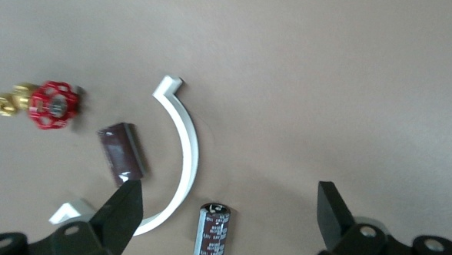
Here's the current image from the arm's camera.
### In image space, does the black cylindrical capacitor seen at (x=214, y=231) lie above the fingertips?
No.

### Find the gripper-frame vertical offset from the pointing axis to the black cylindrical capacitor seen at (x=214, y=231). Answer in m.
Shift 0.091 metres down.

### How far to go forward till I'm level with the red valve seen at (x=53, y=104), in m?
About 0.139 metres.

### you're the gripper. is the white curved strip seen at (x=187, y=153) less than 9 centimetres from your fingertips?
No.

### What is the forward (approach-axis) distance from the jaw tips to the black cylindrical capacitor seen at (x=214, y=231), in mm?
117 millimetres or so.

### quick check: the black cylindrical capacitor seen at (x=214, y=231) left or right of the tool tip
Left, as far as I can tell.

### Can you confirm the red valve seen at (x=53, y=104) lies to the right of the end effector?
No.

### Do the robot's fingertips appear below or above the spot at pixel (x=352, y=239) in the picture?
The robot's fingertips appear above the spot at pixel (x=352, y=239) in the picture.

